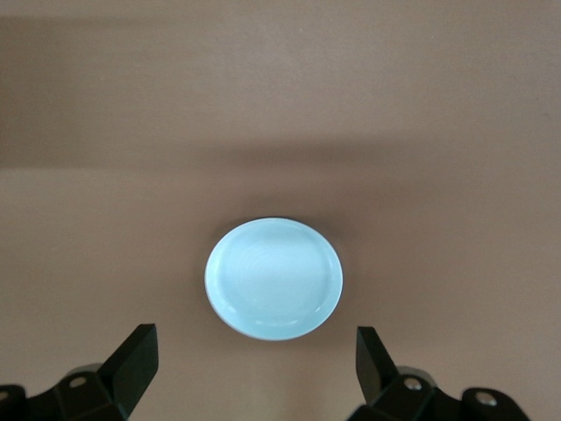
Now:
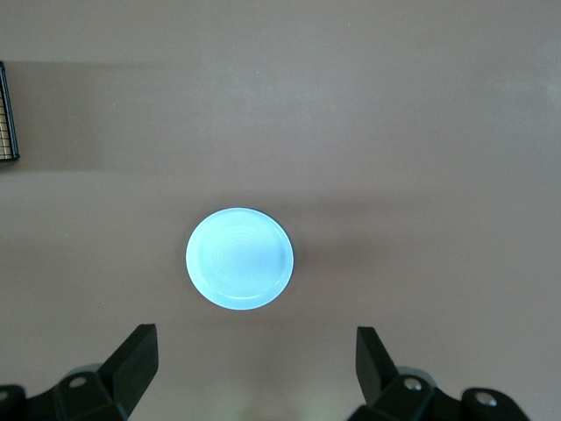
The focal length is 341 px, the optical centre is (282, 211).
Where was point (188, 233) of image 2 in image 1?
[207, 247]
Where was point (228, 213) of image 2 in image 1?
[259, 223]
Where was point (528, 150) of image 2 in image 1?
out of view
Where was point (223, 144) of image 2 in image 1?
[253, 132]
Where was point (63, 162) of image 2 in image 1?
[41, 157]
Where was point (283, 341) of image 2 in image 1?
[325, 372]
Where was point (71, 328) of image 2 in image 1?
[69, 355]
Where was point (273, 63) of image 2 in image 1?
[324, 16]
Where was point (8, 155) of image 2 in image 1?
out of view
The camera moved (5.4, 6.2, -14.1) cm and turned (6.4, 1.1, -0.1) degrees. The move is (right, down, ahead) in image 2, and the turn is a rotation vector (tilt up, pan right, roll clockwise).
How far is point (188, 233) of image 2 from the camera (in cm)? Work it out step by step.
In image 1: (207, 247)
Lens distortion: small
With the camera's turn undone = (207, 247) rotated by (-6.4, -1.1, 0.1) degrees = (199, 286)
Shift in y = 286 - 233 = 53 px
Pixels from centre = 286 - 211 = 75 px
Depth = (focal length * move down - pixels from centre * move ahead) / shift = (341 * 6.2 - 75 * (-14.1)) / 53 = (2114.2 - (-1057.5)) / 53 = 3171.7 / 53 = 59.8 cm
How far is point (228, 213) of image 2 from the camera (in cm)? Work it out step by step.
In image 1: (259, 223)
Lens distortion: small
With the camera's turn undone = (259, 223) rotated by (-6.4, -1.1, 0.1) degrees = (252, 261)
Shift in y = 261 - 213 = 48 px
Pixels from centre = 261 - 211 = 50 px
Depth = (focal length * move down - pixels from centre * move ahead) / shift = (341 * 6.2 - 50 * (-14.1)) / 48 = (2114.2 - (-705)) / 48 = 2819.2 / 48 = 58.7 cm
